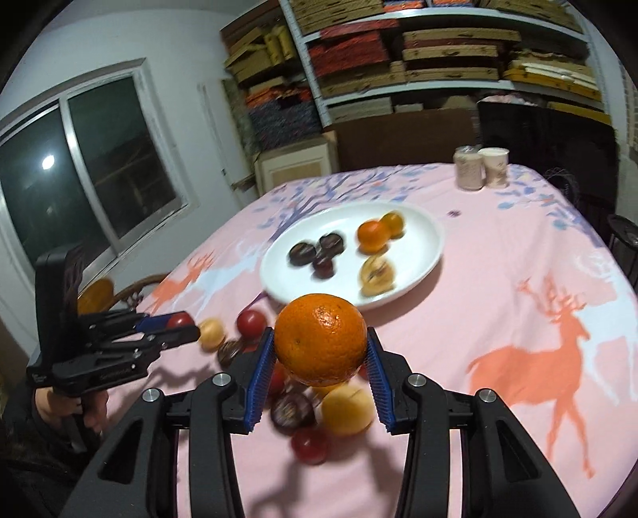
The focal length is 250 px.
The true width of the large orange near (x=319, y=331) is 4 cm.
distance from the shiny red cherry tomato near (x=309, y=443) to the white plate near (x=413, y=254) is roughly 26 cm
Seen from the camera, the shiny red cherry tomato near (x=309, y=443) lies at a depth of 14 cm.
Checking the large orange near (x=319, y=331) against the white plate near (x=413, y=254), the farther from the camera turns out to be the white plate.
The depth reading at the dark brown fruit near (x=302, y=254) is 36 cm.
